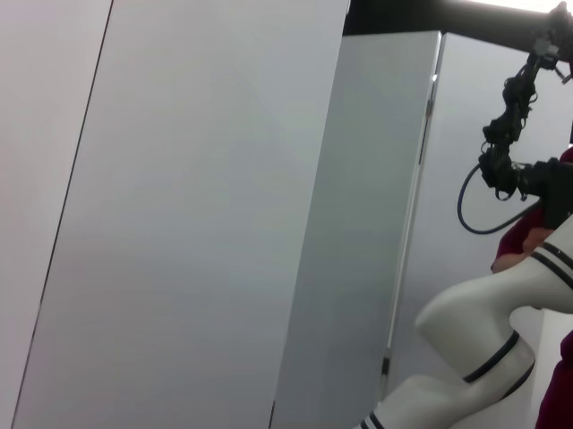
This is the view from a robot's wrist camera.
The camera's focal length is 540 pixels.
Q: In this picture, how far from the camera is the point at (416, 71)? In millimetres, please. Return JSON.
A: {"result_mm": 1383}
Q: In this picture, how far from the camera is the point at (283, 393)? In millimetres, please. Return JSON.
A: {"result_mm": 1455}
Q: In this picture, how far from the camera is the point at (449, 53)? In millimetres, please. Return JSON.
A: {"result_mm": 1355}
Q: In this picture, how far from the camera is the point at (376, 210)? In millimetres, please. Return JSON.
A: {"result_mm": 1408}
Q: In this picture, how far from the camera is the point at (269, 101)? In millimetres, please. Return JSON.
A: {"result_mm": 834}
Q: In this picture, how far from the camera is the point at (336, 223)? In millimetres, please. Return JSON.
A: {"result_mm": 1433}
